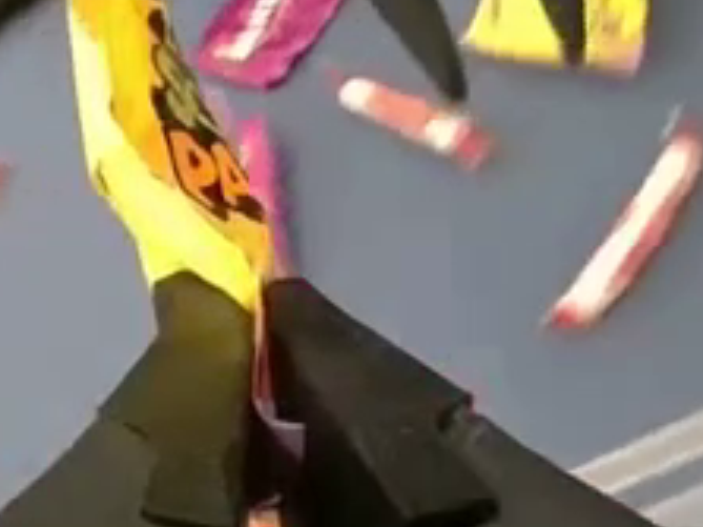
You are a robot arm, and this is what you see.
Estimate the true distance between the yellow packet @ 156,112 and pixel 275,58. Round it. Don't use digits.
Thirty-seven centimetres.
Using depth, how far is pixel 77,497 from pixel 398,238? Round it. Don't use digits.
Thirty-four centimetres.
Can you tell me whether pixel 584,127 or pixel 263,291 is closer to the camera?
Pixel 263,291.
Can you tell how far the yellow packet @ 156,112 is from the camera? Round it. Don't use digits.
Eleven centimetres.
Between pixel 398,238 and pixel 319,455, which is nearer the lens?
Pixel 319,455.
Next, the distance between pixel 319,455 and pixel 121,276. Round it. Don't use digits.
Thirty-nine centimetres.
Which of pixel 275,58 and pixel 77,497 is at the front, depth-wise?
Pixel 77,497.
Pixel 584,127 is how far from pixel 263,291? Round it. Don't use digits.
Thirty centimetres.
